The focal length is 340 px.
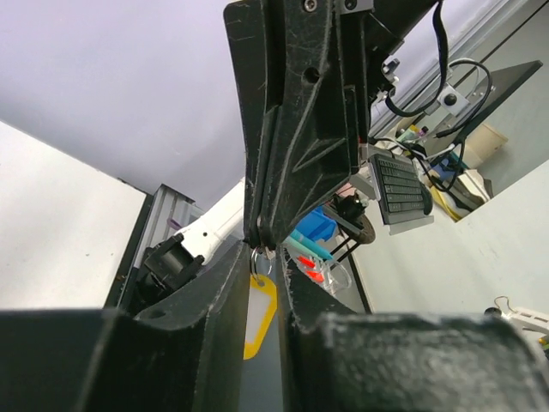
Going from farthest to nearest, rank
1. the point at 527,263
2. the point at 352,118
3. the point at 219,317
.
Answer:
the point at 527,263 > the point at 352,118 > the point at 219,317

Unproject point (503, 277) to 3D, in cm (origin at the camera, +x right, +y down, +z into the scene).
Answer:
(141.9, 41.7, 205.4)

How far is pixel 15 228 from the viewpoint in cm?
52.3

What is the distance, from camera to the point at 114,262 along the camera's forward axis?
1.971 ft

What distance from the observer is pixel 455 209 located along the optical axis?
99.01 inches

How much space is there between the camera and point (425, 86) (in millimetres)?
655

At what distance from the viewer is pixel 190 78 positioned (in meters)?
0.66

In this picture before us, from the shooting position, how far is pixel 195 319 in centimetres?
6.8

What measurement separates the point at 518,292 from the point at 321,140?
2325mm

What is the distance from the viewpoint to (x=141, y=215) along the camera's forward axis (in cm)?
71.5

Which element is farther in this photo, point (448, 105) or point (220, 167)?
point (220, 167)

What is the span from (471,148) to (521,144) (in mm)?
344

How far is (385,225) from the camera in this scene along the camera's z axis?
0.66 metres

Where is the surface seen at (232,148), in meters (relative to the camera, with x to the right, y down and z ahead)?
(-0.090, -0.138, 0.767)

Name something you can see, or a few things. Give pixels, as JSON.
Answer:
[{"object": "keyring", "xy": [259, 313]}]

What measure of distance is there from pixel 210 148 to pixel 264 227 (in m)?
0.65

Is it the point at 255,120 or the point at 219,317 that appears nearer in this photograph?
the point at 219,317

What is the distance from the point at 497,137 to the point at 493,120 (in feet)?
1.02
